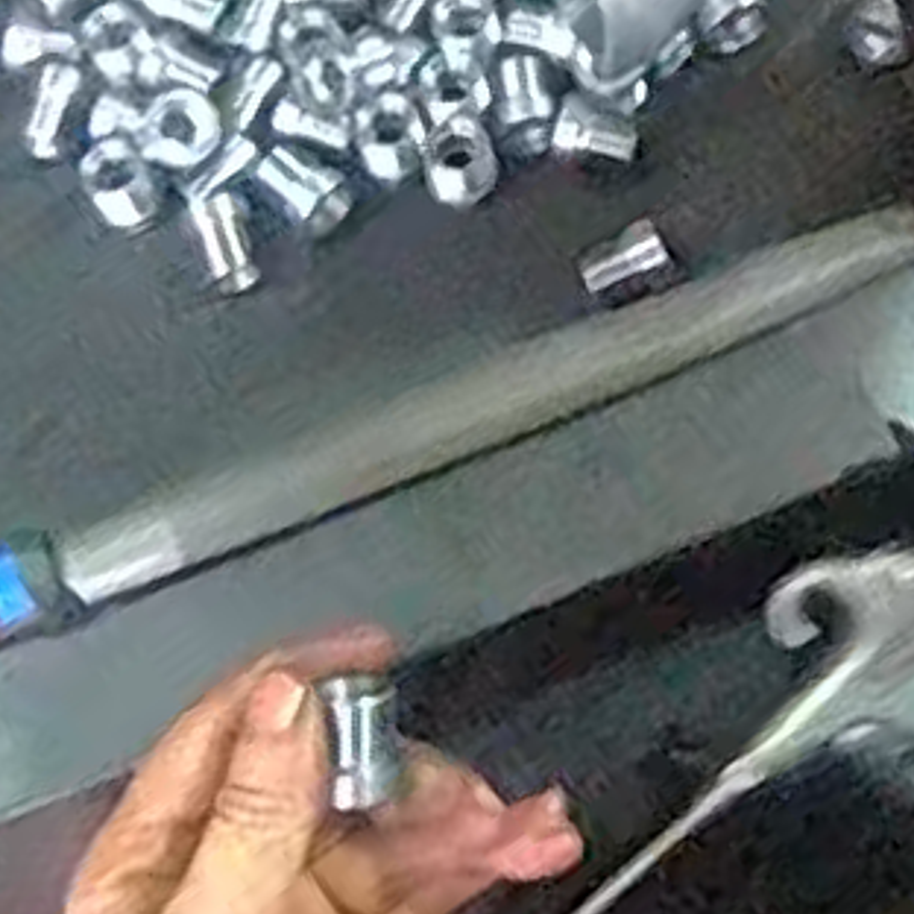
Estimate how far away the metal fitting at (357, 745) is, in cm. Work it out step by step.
Endpoints: (355, 672), (368, 818)
Real size ≈ 3.0 cm
Apparent size = sqrt((368 - 355)^2 + (818 - 672)^2) = 147 px
Focal length ≈ 1660 px
Depth = focal length * real size / apparent size = 1660 * 3.0 / 147 = 33.9 cm
